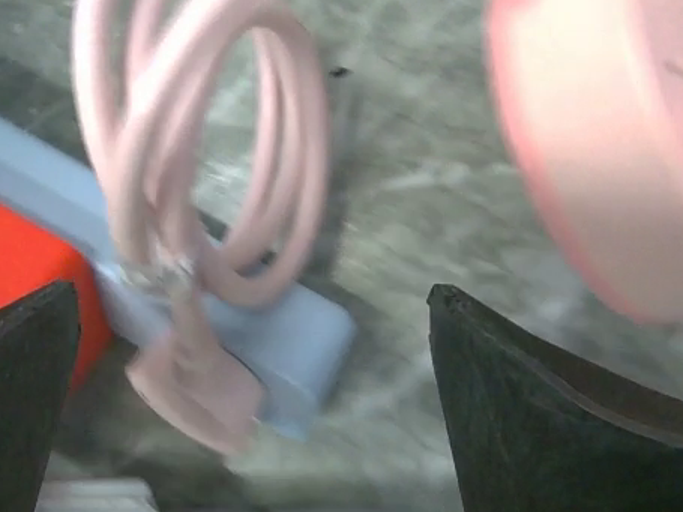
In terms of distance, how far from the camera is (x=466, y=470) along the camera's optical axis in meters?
0.124

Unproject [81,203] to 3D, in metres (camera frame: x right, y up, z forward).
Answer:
(-0.071, 0.014, 0.172)

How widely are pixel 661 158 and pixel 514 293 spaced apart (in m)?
0.091

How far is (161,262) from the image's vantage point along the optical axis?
5.46 inches

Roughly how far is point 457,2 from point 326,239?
86mm

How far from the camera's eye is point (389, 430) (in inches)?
8.23

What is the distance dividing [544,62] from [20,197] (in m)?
0.135

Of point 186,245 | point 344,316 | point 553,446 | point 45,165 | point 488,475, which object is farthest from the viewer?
point 344,316

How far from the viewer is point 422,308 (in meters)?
0.208

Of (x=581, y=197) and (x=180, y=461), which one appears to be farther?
(x=180, y=461)

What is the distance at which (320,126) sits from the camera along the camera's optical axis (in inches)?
7.36

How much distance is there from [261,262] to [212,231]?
0.029 m

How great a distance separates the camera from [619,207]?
0.411 ft

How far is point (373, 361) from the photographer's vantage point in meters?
0.210

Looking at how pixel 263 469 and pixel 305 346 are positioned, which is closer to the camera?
pixel 305 346

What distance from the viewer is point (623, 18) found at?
11.6 centimetres

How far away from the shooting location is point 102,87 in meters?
0.117

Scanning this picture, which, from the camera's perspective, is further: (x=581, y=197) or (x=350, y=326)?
(x=350, y=326)

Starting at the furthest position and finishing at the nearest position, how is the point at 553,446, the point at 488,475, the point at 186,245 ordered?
the point at 186,245 > the point at 488,475 > the point at 553,446

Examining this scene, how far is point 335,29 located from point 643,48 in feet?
0.379

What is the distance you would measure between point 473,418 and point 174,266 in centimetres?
6.9

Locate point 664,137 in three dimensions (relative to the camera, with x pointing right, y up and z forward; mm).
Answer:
(55, 21, 116)

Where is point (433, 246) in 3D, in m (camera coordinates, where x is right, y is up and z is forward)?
(0.028, 0.003, 0.207)
